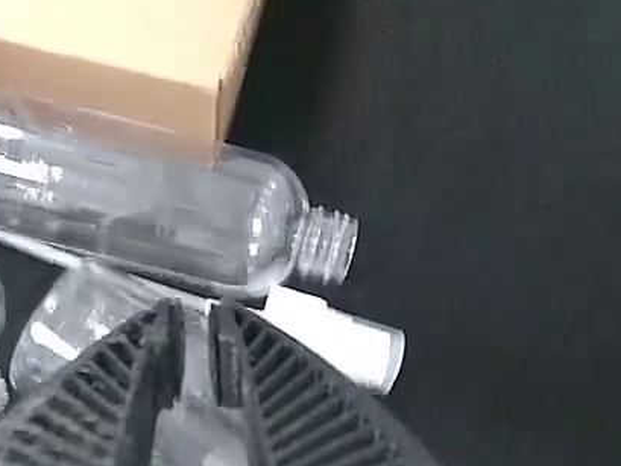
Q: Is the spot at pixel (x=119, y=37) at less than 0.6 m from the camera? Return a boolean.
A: true
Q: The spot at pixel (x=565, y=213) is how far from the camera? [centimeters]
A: about 23.8 cm
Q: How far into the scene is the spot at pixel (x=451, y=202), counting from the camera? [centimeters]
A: about 23.5 cm
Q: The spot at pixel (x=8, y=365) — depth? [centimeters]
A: about 20.0 cm
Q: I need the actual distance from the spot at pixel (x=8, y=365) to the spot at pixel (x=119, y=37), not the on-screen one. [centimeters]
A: about 11.9 cm
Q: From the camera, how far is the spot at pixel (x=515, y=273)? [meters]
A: about 0.229 m
